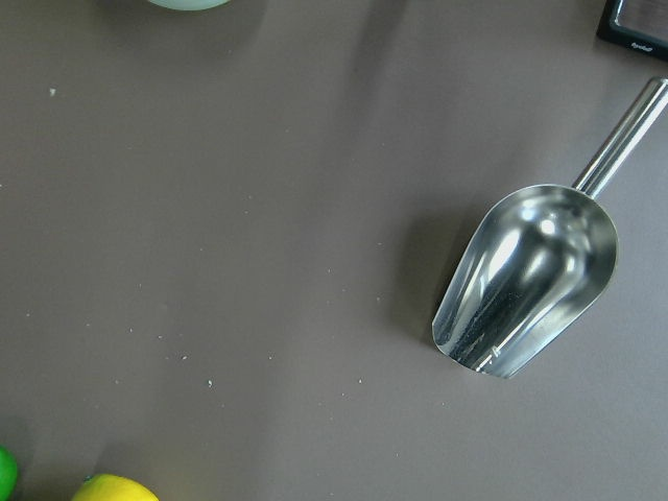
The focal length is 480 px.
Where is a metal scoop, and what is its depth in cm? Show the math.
Location: (537, 265)
Edges: (527, 187), (612, 272)
Size in pixels = √((612 - 527)² + (272 - 187)²) = 120 px
True size ≈ 8.2 cm
Distance from the camera = focal length · true size / size in pixels = 480 · 8.2 / 120 = 32.8 cm
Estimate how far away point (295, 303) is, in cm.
36.7
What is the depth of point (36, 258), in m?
0.365
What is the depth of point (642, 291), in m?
0.372
